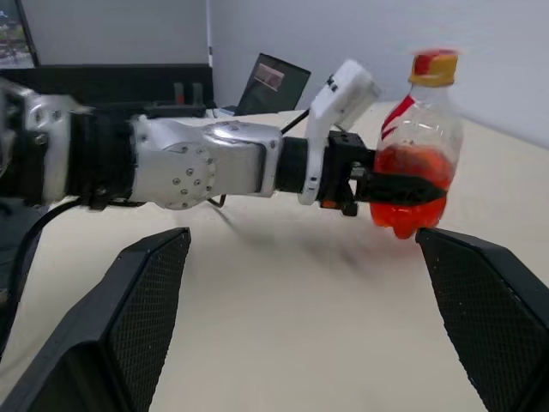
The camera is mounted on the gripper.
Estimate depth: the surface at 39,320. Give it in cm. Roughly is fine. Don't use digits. Twenty-five centimetres
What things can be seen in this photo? A robot arm gripping a bottle, a laptop, some cables, a pale table and two black gripper fingers are in view.
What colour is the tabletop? Pale cream
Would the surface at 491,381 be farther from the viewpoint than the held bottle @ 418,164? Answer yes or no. No
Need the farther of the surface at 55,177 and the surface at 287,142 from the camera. The surface at 287,142
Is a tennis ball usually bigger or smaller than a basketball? A tennis ball is much smaller than a basketball.
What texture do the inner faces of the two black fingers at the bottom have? They have a fine mesh-like texture of tiny dots.
